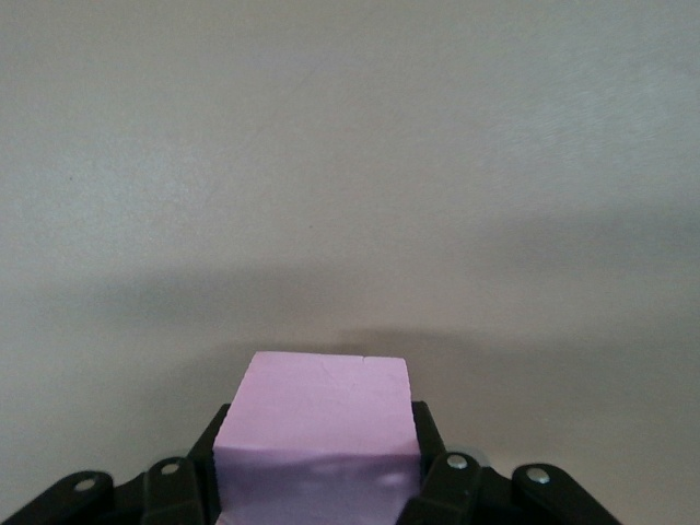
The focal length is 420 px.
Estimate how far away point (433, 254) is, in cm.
22.1
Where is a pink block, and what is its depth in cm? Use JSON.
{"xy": [317, 445], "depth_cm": 12.0}
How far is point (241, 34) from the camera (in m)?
0.214
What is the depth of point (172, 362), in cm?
24.0
